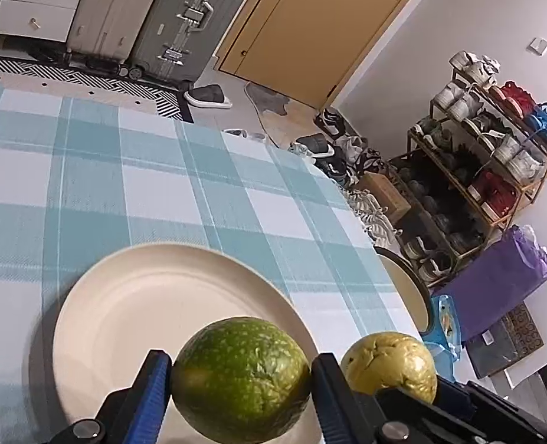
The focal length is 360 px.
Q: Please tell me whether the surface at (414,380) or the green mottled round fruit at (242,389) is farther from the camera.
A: the surface at (414,380)
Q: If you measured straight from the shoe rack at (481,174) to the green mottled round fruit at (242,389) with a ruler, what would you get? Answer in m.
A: 1.892 m
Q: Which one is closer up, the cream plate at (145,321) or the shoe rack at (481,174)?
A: the cream plate
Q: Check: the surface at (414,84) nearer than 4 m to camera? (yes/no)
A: yes
